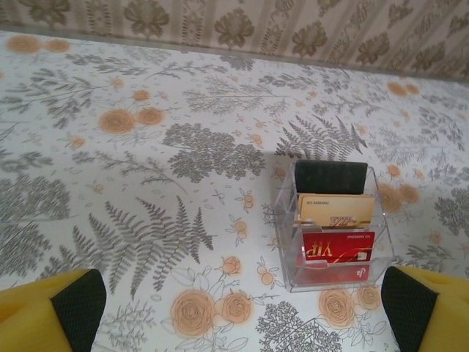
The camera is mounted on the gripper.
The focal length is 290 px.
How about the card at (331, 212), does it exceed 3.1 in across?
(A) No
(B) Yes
A

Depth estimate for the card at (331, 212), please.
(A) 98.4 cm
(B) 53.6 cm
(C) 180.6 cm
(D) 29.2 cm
D

